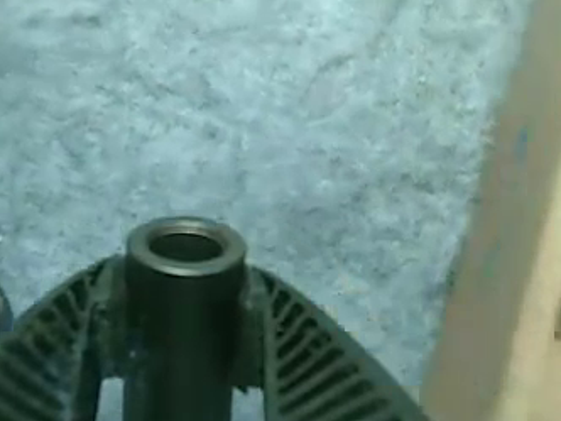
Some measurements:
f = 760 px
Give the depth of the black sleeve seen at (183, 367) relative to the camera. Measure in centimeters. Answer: 11.7 centimeters
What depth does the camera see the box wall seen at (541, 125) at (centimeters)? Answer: 13.5 centimeters
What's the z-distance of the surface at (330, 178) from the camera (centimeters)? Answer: 16.9 centimeters
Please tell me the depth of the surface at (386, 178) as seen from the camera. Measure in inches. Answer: 6.7 inches
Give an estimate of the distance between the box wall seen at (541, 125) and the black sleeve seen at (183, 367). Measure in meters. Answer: 0.073 meters
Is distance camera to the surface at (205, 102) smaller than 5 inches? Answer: no
